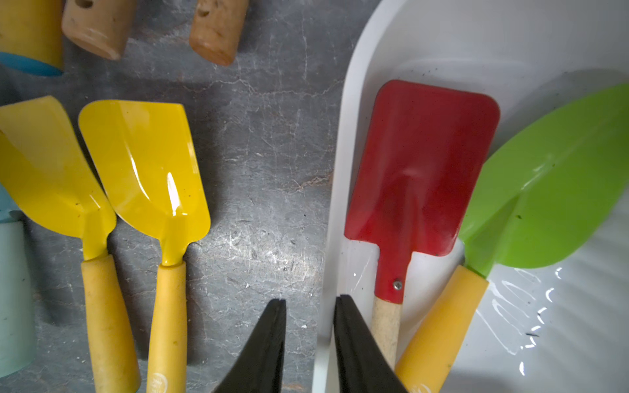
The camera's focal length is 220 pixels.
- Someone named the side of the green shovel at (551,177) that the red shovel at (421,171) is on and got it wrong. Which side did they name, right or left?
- Right
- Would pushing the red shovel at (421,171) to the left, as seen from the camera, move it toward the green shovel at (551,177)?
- No
